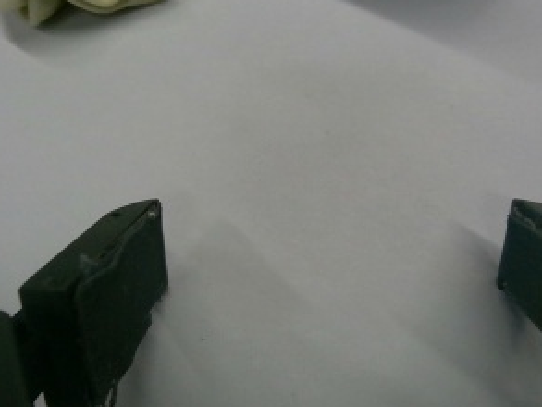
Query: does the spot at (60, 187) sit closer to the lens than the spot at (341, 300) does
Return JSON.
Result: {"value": false}
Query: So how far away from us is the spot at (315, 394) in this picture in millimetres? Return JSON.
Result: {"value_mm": 92}
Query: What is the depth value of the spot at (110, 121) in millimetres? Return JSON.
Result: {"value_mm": 131}
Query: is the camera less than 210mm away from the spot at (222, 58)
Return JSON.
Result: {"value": true}
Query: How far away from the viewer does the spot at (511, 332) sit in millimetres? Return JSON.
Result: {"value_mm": 94}
